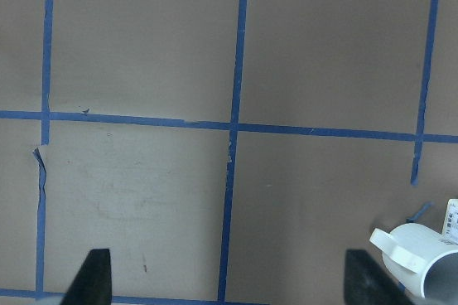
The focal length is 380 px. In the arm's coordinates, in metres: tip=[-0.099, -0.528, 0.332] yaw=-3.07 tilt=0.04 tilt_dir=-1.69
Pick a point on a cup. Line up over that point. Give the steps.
Cup: at (420, 256)
Spot straight below the gripper: (203, 147)
Error right in the image ≈ 0.239 m
Error up in the image ≈ -0.113 m
Image right, in the arm's axes = (cos(yaw), sin(yaw)) = (cos(-3.07), sin(-3.07)) = (-0.997, -0.072)
Image up, in the arm's axes = (-sin(yaw), cos(yaw)) = (0.072, -0.997)
Move = error right × image right + error up × image up = 0.239 × (-0.997, -0.072) + (-0.113) × (0.072, -0.997) = (-0.246, 0.095) m
Target = tip + move = (-0.099, -0.528) + (-0.246, 0.095) = (-0.345, -0.433) m
Length of the move = √((-0.246)² + 0.095²) = 0.264 m
Lined up before moving (within 0.02 m)? 0.264 ≥ 0.02, so no
